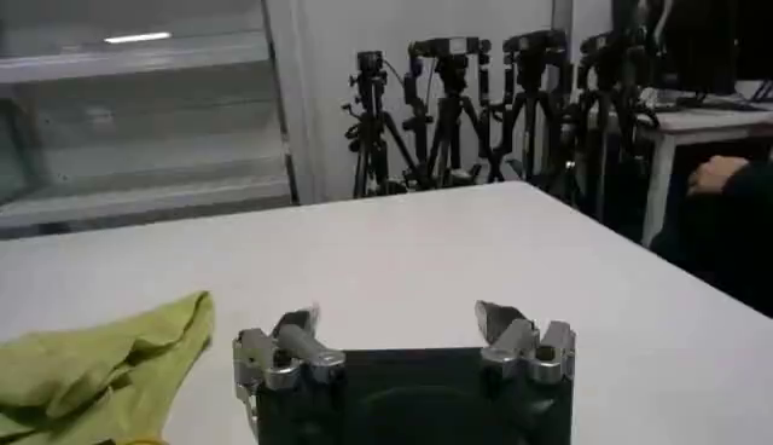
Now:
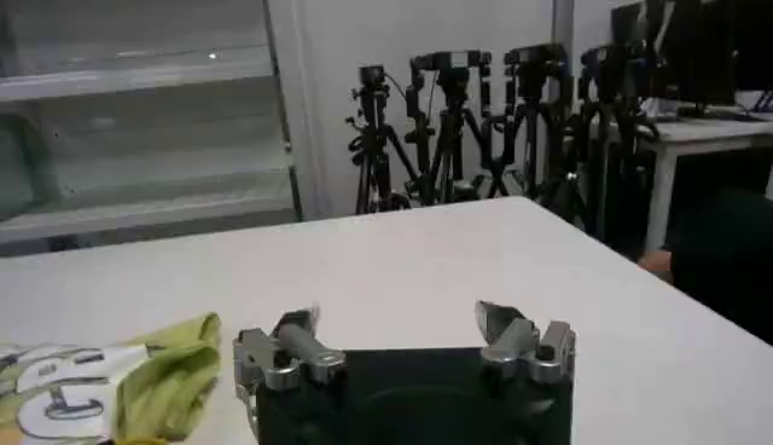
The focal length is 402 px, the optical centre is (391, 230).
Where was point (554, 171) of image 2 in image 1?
[553, 160]
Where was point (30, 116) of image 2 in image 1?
[20, 102]
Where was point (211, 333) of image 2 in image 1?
[204, 312]
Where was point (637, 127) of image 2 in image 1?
[636, 116]
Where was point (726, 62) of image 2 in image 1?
[728, 51]
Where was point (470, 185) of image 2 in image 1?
[468, 174]
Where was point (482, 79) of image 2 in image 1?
[481, 66]
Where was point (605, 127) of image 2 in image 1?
[604, 116]
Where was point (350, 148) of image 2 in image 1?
[347, 135]
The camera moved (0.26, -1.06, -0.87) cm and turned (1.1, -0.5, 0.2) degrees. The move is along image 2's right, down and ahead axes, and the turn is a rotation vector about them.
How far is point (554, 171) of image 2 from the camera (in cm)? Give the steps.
In image 1: (553, 160)
Lens distortion: small
Corrected for the turn = (553, 160) rotated by (-1.1, 0.5, -0.2) degrees = (556, 167)
Parallax in y = 167 − 171 = -4 px, too small to triangulate
Estimated depth ≈ 129.0 cm
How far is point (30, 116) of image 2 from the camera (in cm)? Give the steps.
In image 1: (20, 102)
Lens distortion: small
Corrected for the turn = (20, 102) rotated by (-1.1, 0.5, -0.2) degrees = (28, 113)
Parallax in y = 113 − 116 = -3 px, too small to triangulate
Estimated depth ≈ 132.6 cm
